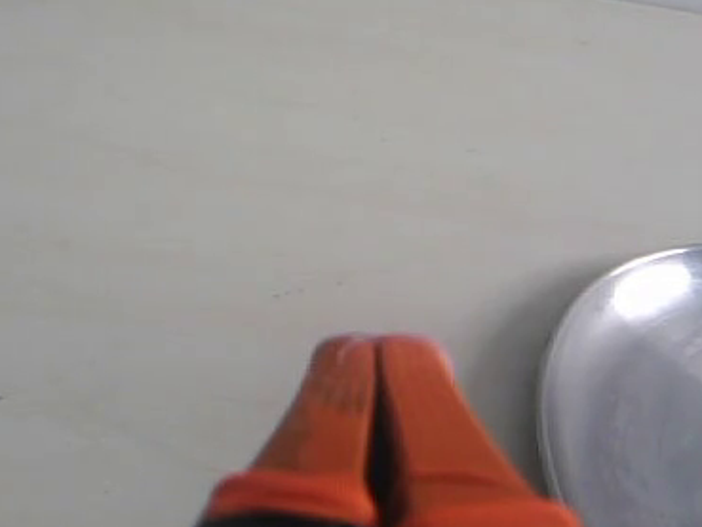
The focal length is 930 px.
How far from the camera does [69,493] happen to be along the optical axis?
30.7 centimetres

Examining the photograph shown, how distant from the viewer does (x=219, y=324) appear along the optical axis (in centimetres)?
36.9

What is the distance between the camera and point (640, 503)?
13.12 inches

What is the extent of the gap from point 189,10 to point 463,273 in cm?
25.6

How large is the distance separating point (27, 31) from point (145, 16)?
6.8 cm

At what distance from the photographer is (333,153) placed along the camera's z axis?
1.526ft

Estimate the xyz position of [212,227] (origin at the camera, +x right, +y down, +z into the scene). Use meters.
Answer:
(-0.061, -0.016, 0.410)

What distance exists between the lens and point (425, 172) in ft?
1.53

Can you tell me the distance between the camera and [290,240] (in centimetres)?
41.2

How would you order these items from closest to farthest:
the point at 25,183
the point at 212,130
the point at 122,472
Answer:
the point at 122,472 → the point at 25,183 → the point at 212,130

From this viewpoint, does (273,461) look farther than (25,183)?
No

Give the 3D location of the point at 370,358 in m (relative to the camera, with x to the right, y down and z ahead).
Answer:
(0.002, 0.011, 0.111)

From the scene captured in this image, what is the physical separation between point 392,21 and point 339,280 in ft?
0.81

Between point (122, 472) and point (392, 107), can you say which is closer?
point (122, 472)

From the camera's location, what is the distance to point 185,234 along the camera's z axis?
40.4 cm

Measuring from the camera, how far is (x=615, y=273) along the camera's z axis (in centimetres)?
40.4

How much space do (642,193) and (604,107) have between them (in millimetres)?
83

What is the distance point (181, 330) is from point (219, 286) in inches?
1.11

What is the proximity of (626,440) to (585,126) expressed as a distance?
222mm

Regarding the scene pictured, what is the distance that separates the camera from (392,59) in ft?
1.79

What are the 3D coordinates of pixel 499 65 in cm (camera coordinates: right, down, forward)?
(9.1, -12.0, 56.1)

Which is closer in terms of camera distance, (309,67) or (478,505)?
(478,505)

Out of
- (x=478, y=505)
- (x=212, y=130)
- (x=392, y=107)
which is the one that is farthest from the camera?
(x=392, y=107)
